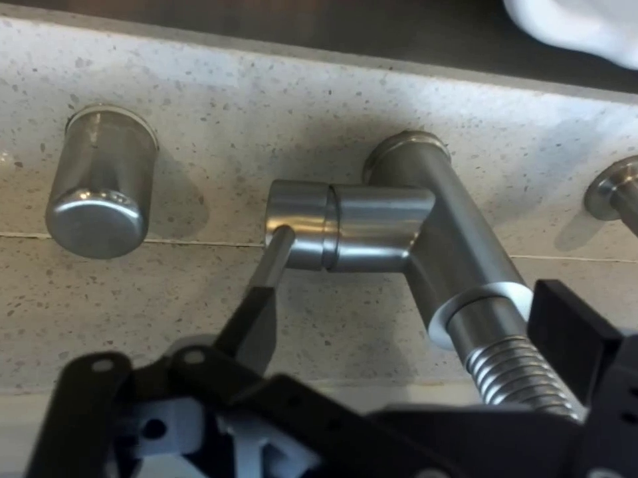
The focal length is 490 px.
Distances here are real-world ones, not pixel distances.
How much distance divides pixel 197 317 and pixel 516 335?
0.537ft

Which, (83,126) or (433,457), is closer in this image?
(433,457)

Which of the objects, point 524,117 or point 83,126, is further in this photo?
point 524,117

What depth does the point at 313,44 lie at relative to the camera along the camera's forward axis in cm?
26.1

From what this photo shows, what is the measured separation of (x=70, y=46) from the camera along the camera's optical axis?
219 millimetres

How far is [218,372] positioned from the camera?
106mm

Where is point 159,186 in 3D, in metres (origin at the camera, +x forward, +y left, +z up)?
(0.277, 0.091, 0.030)

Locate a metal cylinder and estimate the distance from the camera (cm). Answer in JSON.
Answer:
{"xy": [100, 186], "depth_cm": 20.5}

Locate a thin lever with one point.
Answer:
[274,259]

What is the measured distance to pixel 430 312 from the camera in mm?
218

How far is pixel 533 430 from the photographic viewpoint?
0.298ft

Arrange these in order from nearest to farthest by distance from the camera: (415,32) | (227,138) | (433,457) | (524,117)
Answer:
(433,457) → (227,138) → (524,117) → (415,32)

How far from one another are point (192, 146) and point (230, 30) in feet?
0.207

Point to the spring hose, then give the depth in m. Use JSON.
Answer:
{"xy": [516, 372], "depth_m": 0.181}

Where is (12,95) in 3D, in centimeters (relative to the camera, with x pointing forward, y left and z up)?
(23.0, 14.7, 6.9)

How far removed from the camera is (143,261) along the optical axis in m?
0.290

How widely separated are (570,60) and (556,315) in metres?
0.247

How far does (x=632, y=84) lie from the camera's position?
32.0 cm

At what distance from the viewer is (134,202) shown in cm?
21.0

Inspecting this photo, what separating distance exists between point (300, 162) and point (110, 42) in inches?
4.49
